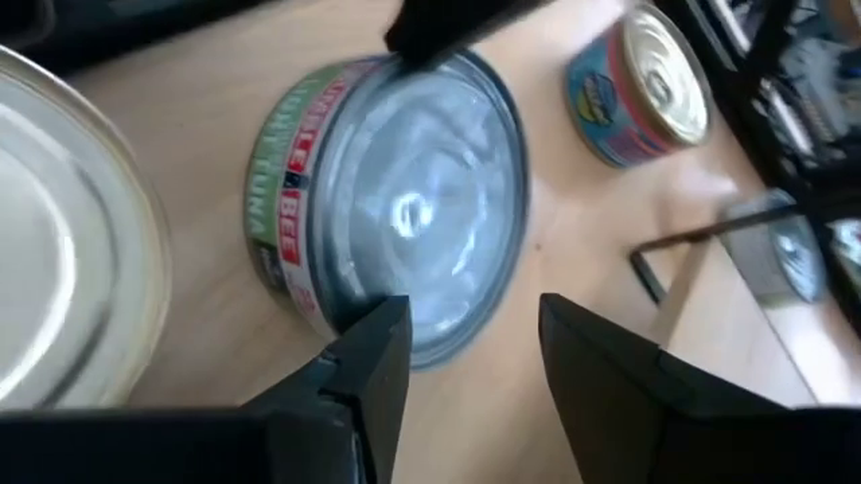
1. does the gripper need to shift left to line up with the tin @ [635, 78]
A) No
B) Yes
A
2. Please state the horizontal and vertical adjustment that aligns the gripper's axis with the green label @ [285, 128].
A) right 5 centimetres, down 4 centimetres
B) left 5 centimetres, down 4 centimetres
C) right 5 centimetres, up 4 centimetres
D) left 5 centimetres, up 4 centimetres
D
3. Let me know the depth of the lid @ [420, 196].
A) 3 centimetres
B) 6 centimetres
C) 12 centimetres
C
4. Please report the up or down distance, in the wrist camera image, between the gripper's pointing line and the tin @ [635, 78].
A) down 6 centimetres
B) up 6 centimetres
B
5. How far must the jaws travel forward to reach the level of the tin @ [635, 78]?
A) 14 centimetres
B) 6 centimetres
A
6. Should the hand be moved left or right to match up with the lid @ [420, 196]?
A) left
B) right
A
